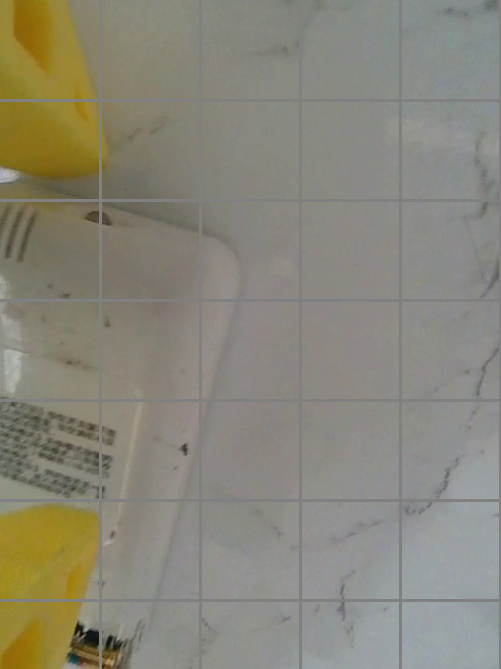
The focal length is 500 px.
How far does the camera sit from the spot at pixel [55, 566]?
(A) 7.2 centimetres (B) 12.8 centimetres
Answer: A
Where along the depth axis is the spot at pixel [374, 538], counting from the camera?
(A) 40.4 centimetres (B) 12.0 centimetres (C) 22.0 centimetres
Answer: B
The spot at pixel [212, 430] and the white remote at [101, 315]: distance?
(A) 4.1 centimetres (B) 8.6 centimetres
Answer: A
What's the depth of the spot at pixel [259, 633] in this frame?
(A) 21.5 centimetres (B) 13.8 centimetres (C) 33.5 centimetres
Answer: B
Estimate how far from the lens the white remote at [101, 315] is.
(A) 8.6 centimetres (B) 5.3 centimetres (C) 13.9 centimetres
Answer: A
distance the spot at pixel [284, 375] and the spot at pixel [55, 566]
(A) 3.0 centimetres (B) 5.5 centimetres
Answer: B
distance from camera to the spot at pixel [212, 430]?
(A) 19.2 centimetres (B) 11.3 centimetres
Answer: B
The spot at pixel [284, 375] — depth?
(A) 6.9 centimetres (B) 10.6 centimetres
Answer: B
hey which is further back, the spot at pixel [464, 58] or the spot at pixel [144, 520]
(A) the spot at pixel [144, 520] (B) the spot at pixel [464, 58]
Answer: A
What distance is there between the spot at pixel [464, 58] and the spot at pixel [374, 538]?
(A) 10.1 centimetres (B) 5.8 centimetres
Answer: A
